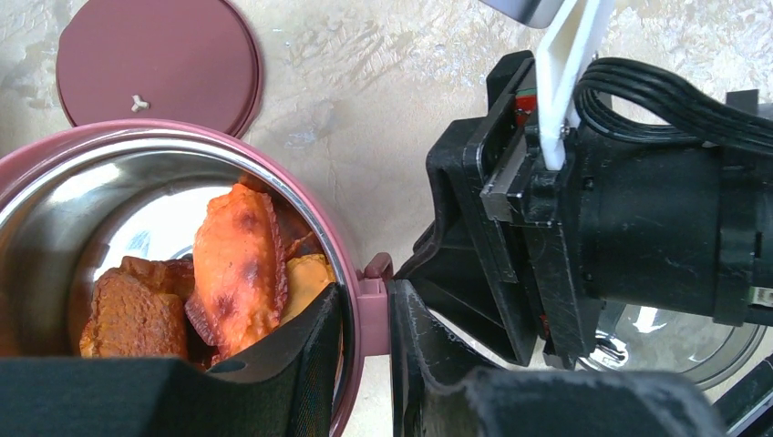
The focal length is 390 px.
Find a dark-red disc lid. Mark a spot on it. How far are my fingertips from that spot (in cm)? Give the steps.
Where the fingertips would meet: pixel (371, 284), depth: about 14.8 cm
Dark-red disc lid: pixel (159, 56), depth: about 27.7 cm
Ahead = object depth - fingertip depth = 27.7 - 14.8 = 12.9 cm
Right of the fingertips: about -15.7 cm
Down from the fingertips: about -14.0 cm
Total distance = sqrt(ahead^2 + right^2 + down^2) = sqrt(12.9^2 + (-15.7)^2 + (-14.0)^2) = 24.7 cm
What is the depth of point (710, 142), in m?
0.101
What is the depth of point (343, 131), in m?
0.293
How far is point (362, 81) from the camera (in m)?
0.295
